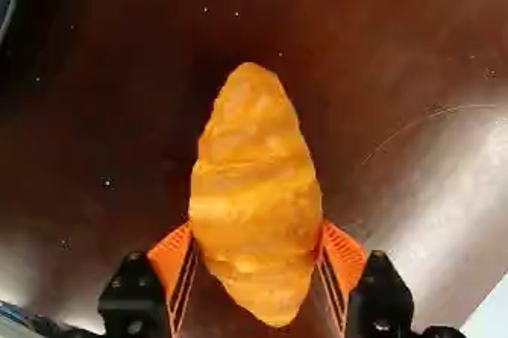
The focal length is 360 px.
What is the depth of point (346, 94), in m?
0.187
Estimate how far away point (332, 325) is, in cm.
23.2
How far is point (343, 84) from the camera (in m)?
0.186
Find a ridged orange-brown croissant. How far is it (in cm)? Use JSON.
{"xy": [257, 196], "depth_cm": 15.9}
